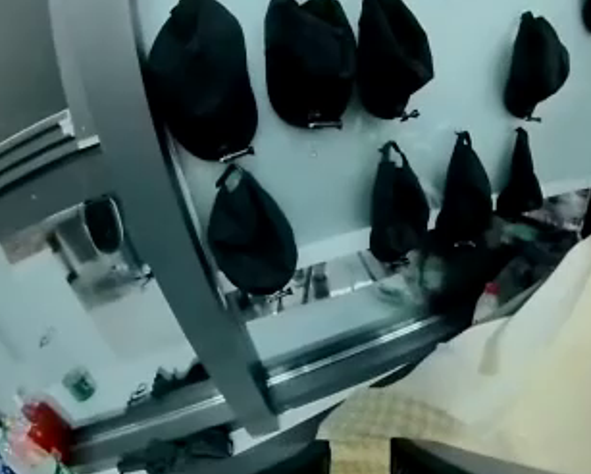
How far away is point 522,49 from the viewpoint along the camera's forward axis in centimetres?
52.0

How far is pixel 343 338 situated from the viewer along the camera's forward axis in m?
0.86

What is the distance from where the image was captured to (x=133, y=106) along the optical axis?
1.221ft

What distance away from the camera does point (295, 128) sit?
21.41 inches

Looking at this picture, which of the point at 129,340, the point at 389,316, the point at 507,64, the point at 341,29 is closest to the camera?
the point at 341,29

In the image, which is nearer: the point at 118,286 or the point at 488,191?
the point at 488,191

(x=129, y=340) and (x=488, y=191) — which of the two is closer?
(x=488, y=191)

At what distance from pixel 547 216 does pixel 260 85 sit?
49.46 inches

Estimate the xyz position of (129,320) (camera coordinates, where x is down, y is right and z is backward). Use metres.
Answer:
(0.209, -0.458, -0.752)

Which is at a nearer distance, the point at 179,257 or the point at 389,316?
the point at 179,257

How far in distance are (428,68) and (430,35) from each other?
0.438ft

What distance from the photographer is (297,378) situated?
750 mm

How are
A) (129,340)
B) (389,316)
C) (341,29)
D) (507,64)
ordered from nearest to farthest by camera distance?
(341,29) → (507,64) → (129,340) → (389,316)

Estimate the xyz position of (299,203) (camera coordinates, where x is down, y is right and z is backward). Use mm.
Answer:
(-68, 7, -595)

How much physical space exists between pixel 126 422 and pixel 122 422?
0.01 meters

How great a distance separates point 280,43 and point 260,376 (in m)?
0.70

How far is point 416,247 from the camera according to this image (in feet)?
2.05

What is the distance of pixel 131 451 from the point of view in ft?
2.05

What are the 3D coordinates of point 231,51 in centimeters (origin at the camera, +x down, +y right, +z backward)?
(-26.1, -9.6, -39.8)

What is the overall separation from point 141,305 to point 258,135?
0.53 meters

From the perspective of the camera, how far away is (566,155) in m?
0.71

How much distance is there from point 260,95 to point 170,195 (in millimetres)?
236

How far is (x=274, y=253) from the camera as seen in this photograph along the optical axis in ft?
1.72
